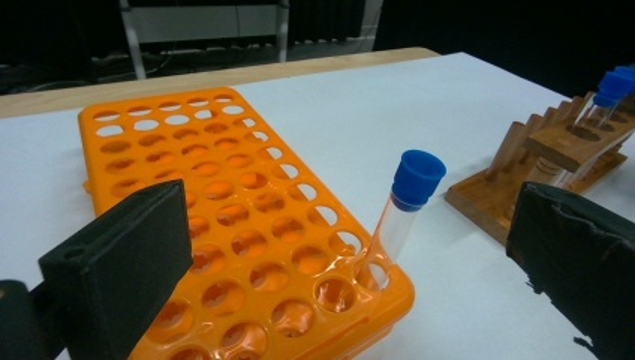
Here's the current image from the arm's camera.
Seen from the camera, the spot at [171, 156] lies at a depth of 22 cm.
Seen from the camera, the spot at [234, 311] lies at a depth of 14 cm.
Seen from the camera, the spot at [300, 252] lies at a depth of 17 cm.
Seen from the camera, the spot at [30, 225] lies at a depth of 21 cm.
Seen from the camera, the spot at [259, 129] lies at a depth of 25 cm.
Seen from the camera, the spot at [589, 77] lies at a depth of 86 cm.
